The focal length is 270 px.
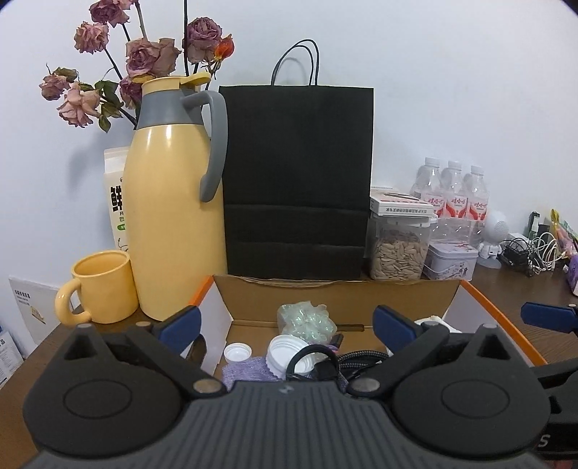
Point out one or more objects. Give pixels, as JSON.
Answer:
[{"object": "white carton", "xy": [116, 202]}]

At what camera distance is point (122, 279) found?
0.31m

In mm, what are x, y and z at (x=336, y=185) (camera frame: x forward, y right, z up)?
(415, 77, 87)

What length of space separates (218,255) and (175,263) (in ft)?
0.20

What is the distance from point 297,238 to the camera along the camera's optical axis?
44.4cm

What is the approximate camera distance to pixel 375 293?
0.31 metres

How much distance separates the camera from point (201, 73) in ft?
0.83

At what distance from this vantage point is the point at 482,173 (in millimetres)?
473

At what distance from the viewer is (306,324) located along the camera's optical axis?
25.9cm

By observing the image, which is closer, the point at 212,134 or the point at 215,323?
the point at 212,134

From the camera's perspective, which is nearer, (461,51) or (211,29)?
(211,29)

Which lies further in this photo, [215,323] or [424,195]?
[424,195]

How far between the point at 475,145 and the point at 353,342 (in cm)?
53.2

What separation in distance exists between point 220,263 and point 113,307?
0.17 m

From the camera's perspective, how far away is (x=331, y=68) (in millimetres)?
452

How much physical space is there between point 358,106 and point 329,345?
1.115ft

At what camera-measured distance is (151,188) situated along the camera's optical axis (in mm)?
273

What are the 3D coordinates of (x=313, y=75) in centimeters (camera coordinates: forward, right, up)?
(45.7, 5.0, 32.5)
